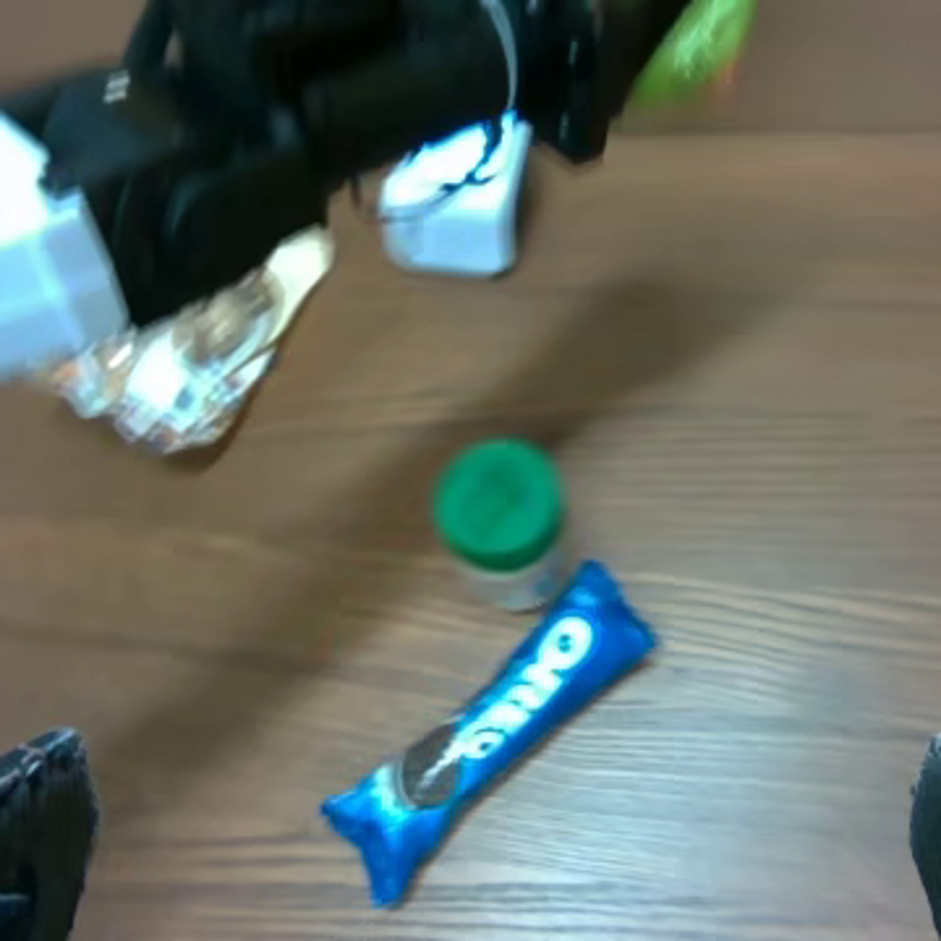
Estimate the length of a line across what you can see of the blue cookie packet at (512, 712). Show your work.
True span: about 17.9 cm
Endpoints: (361, 853), (627, 606)
Apparent span = sqrt((627 - 361)^2 + (853 - 606)^2) = 363 px
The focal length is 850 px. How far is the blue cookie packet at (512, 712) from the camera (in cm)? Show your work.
Depth = focal length * true span / apparent span = 850 * 17.9 / 363 = 41.9 cm
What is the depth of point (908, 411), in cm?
50.9
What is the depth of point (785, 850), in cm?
40.3
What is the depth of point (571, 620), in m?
0.437
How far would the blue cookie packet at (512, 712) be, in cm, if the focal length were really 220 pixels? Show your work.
Depth = focal length * true span / apparent span = 220 * 17.9 / 363 = 10.8 cm
